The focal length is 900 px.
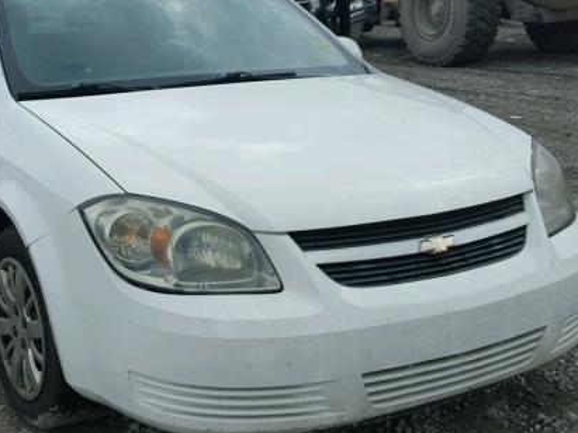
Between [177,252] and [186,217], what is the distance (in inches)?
3.9

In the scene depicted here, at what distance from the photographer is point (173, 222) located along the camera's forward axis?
7.94ft

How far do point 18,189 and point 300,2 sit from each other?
6.31m

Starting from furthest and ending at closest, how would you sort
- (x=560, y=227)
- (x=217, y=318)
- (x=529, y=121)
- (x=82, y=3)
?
(x=529, y=121)
(x=82, y=3)
(x=560, y=227)
(x=217, y=318)

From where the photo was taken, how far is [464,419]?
3.06 metres

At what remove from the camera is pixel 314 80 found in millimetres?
3602

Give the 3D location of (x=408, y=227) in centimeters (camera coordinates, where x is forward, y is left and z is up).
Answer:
(253, -33, -3)

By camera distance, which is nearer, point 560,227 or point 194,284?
point 194,284

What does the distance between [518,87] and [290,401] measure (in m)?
7.51

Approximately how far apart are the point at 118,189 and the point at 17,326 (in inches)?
29.5

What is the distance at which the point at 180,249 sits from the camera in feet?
7.87

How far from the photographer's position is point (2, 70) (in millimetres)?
3178

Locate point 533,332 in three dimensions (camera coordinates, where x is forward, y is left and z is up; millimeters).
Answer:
(2710, -721, -342)

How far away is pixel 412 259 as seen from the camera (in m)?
2.51

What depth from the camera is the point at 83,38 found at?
348 cm

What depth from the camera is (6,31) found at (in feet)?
11.0

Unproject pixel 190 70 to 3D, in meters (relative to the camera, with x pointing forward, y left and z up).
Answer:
(3.50, 0.39, 0.57)

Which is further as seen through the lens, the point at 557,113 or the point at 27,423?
the point at 557,113

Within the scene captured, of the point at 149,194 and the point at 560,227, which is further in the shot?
the point at 560,227

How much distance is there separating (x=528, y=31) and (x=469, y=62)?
6.05ft

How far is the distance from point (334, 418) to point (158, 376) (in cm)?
48

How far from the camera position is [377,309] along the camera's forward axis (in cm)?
239

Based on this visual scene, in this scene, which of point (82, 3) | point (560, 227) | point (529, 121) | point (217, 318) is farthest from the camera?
point (529, 121)
